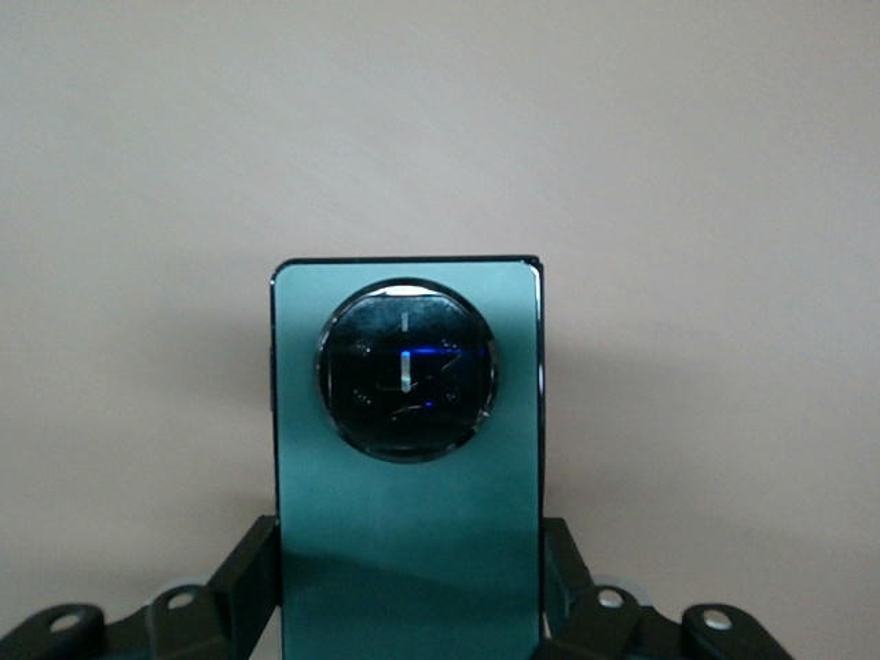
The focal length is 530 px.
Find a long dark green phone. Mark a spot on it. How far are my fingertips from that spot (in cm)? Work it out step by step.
Where the fingertips would meet: pixel (410, 537), depth ≈ 16.4 cm
Long dark green phone: pixel (407, 360), depth ≈ 12.7 cm
Ahead = object depth − fingertip depth = 12.7 − 16.4 = -3.7 cm
Right of the fingertips ≈ 0.2 cm
Down from the fingertips ≈ -5.6 cm
Straight-line distance = √(ahead² + right² + down²) = √((-3.7)² + 0.2² + (-5.6)²) = 6.7 cm
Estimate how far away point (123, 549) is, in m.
0.20
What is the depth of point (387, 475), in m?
0.13
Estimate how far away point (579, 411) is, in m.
0.20
